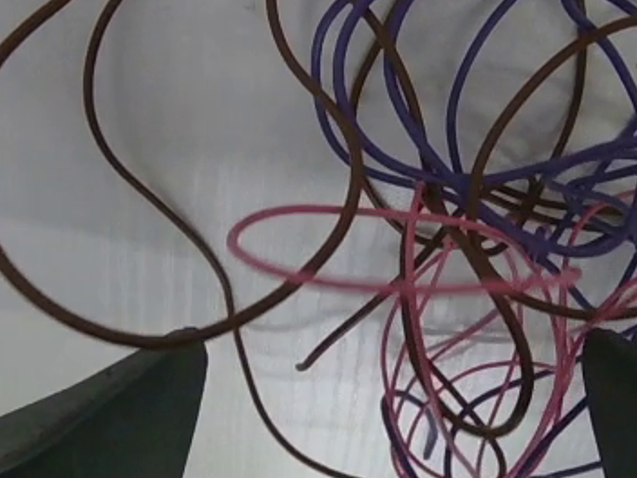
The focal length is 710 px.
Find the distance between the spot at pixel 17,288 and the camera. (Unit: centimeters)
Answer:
17.5 cm
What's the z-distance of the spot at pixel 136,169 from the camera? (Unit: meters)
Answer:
0.156 m
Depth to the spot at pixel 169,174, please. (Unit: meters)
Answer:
0.156 m
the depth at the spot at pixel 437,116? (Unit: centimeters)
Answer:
14.5 cm
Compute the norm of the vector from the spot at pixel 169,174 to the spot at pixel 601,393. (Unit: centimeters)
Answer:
10.0 cm
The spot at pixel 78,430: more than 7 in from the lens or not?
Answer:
No
